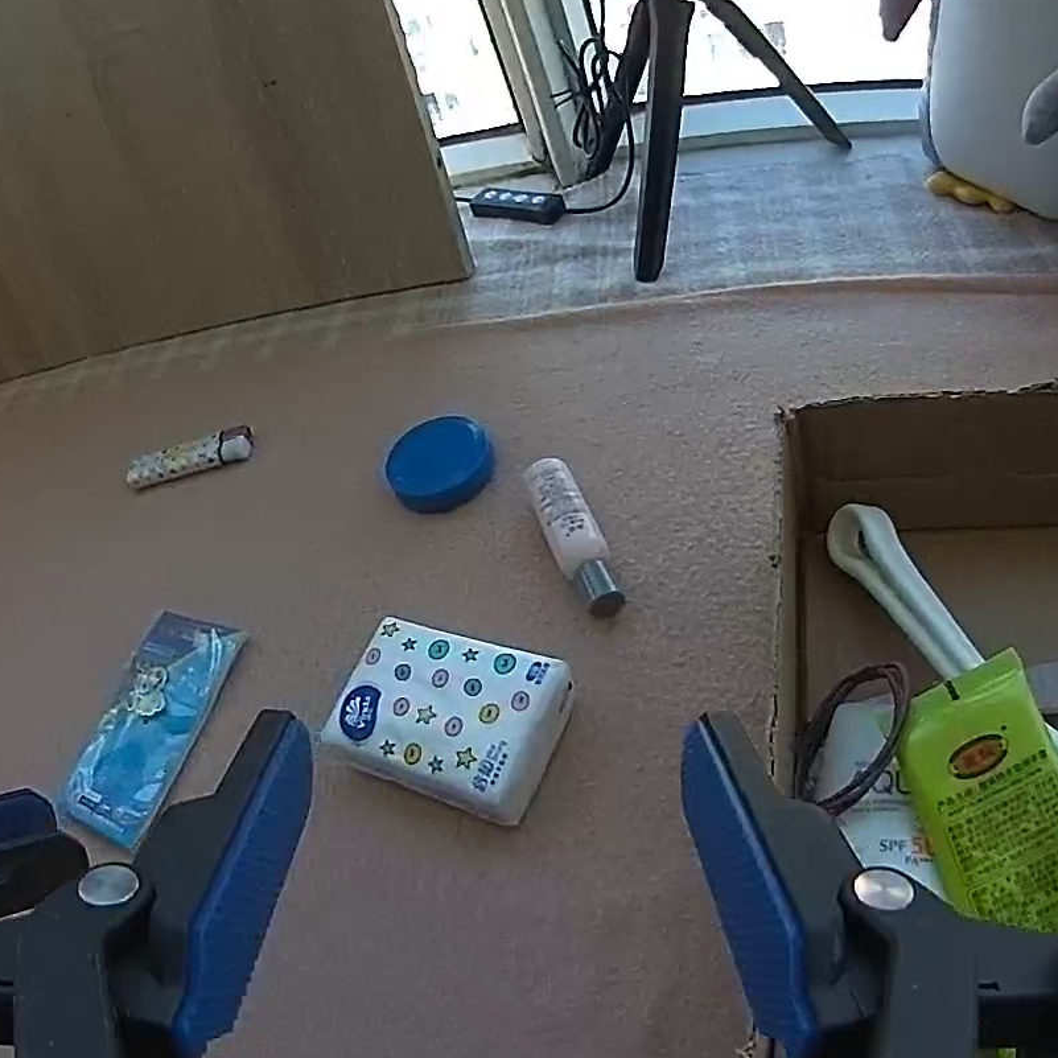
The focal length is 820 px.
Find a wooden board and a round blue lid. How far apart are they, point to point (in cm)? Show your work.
Wooden board: pixel (110, 86), depth ≈ 43.6 cm
Round blue lid: pixel (440, 462), depth ≈ 36.7 cm
Difference across the image ≈ 34.2 cm
Depth difference = 43.6 - 36.7 = 6.9 cm
Distance = √(difference across the image² + depth difference²) = √(34.2² + 6.9²) = 34.9 cm
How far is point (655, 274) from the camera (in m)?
0.432
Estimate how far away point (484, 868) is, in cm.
25.4
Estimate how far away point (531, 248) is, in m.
0.486
